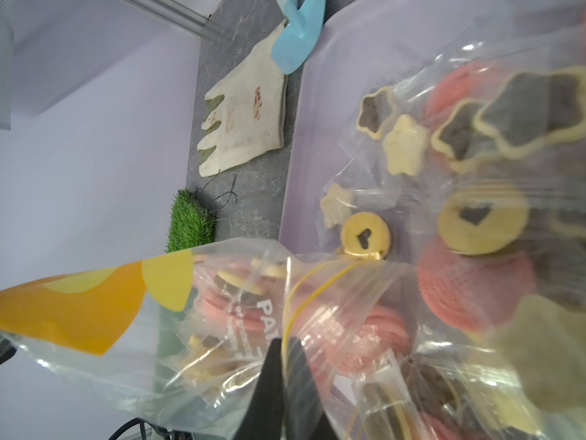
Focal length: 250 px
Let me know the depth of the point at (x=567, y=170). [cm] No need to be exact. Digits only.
8
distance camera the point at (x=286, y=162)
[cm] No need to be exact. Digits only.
25
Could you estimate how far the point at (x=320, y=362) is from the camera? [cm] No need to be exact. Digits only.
10
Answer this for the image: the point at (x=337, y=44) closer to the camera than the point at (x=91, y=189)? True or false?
true
